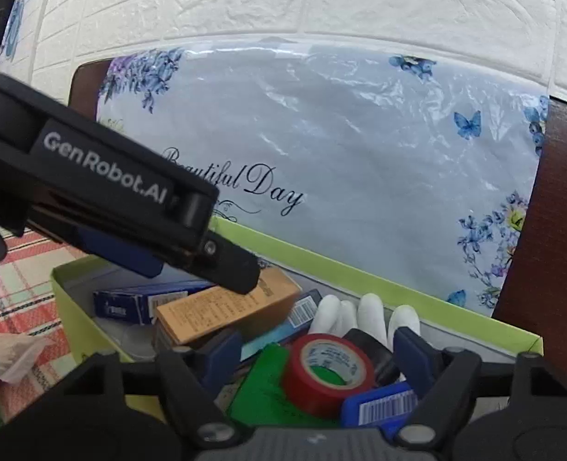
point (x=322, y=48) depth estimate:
23.3 cm
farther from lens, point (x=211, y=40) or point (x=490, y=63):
point (x=211, y=40)
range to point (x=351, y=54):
22.2 cm
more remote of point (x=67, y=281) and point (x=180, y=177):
point (x=67, y=281)
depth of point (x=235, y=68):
27.3 cm
